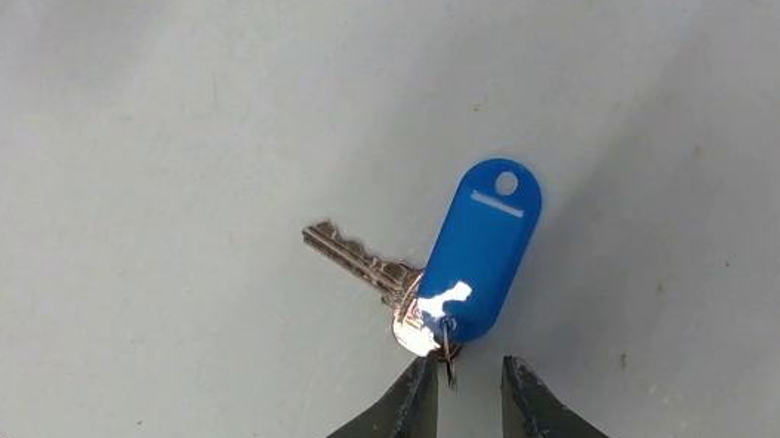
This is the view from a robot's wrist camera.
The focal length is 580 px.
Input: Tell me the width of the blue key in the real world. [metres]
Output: 0.02 meters.
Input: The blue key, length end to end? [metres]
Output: 0.05 meters.
